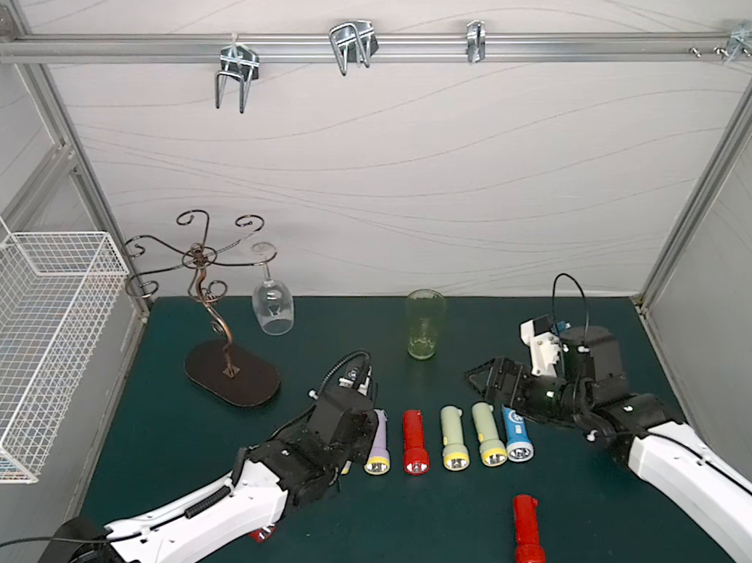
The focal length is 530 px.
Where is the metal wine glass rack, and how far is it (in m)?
(201, 260), 0.864 m
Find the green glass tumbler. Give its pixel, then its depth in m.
(423, 307), 1.060 m
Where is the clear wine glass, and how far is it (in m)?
(274, 302), 0.915 m
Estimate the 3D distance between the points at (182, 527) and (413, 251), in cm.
83.8
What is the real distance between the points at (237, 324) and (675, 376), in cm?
94.0
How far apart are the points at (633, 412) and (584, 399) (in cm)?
5.6
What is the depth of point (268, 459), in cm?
60.7
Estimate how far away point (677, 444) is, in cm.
54.9
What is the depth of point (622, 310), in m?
1.238
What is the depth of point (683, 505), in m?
0.533
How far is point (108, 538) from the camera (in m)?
0.451
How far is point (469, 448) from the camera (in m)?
0.964
